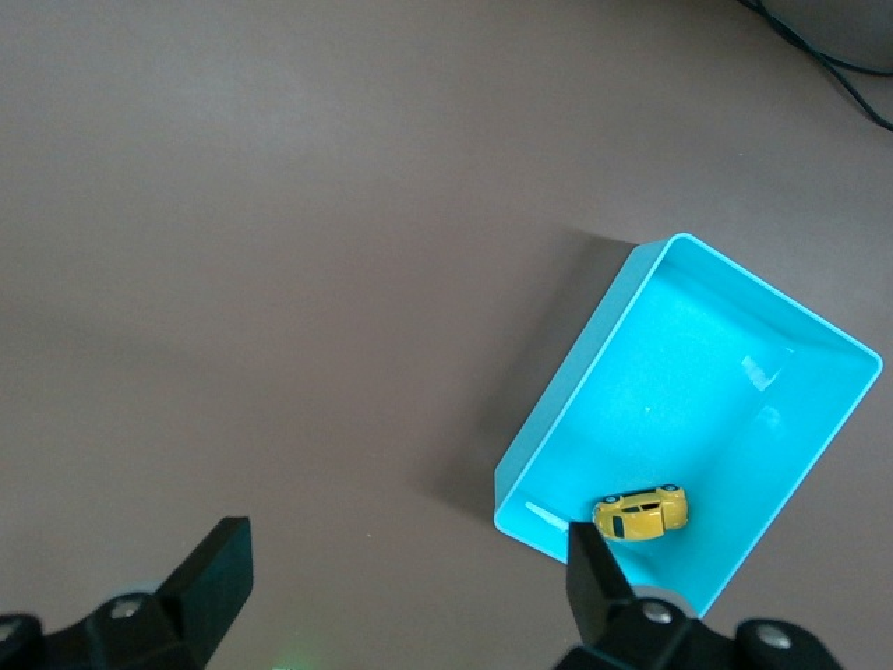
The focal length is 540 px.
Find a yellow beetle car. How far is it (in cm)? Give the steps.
Position in the image: (643, 514)
Endpoints: (636, 493), (646, 541)
Size in the image = sqrt((646 - 636)^2 + (541 - 493)^2) = 49 px
Physical size ≈ 5.2 cm
Depth = focal length * physical size / size in the image = 540 * 5.2 / 49 = 57.3 cm
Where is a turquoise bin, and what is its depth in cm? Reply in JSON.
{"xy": [657, 293], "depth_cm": 57.9}
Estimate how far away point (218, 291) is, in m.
0.562
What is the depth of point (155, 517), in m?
0.601
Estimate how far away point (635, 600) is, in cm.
10.9
